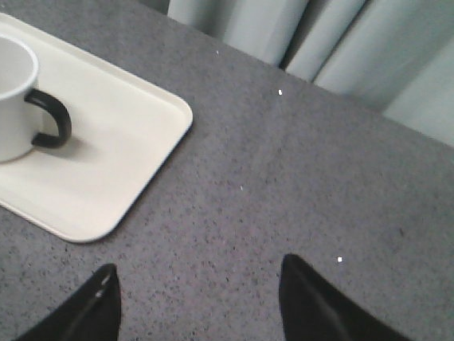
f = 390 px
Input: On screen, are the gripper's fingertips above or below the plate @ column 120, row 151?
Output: below
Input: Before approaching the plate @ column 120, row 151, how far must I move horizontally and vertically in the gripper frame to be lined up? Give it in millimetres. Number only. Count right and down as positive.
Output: [-85, 44]
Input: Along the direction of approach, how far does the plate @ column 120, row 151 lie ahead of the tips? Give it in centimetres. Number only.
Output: 29.8
